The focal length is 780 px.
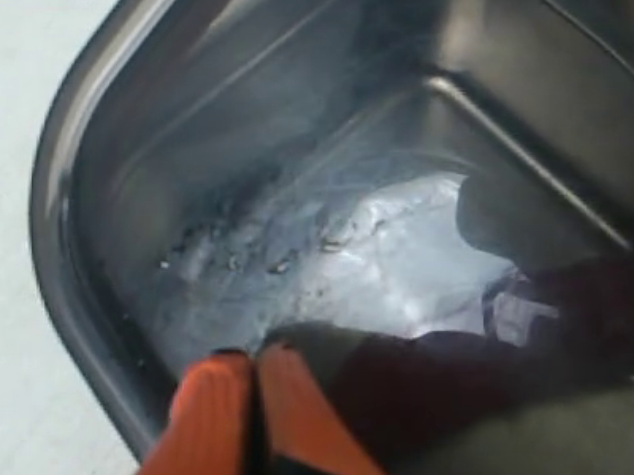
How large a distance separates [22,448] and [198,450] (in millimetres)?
128

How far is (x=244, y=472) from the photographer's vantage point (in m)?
0.09

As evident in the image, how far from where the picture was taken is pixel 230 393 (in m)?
0.10

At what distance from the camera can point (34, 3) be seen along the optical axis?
0.786 ft

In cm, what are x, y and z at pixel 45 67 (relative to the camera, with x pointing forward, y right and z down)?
(23.2, -8.3, -5.2)

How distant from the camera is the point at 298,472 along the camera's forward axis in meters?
0.08

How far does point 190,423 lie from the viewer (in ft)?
0.30

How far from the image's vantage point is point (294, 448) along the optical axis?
0.09 meters

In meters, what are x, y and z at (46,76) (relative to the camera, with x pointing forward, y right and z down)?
(0.231, -0.082, -0.049)

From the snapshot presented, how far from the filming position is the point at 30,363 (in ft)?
0.66

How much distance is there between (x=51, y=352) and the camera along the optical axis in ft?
0.67

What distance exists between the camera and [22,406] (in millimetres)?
198

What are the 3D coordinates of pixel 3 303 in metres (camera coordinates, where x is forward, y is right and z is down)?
(0.207, -0.085, 0.018)
